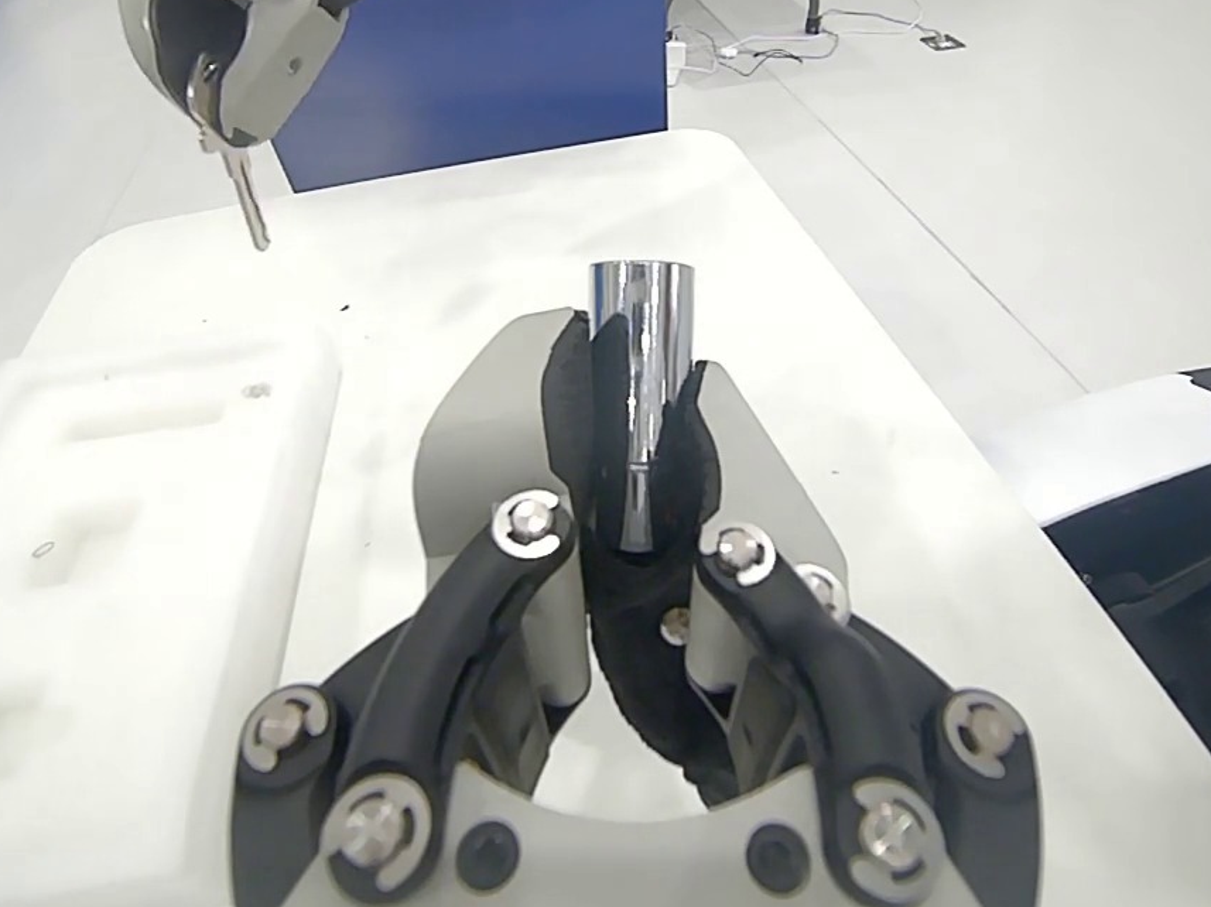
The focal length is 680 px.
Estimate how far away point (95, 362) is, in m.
0.409
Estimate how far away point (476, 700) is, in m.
0.075
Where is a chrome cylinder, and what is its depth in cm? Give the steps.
Position in the image: (640, 314)
Edge pixels: (641, 260), (641, 551)
Span in the image = 551 - 260 = 291 px
Physical span ≈ 5.0 cm
Depth = focal length * physical span / span in the image = 680 * 5.0 / 291 = 11.7 cm
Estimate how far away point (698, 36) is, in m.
2.558
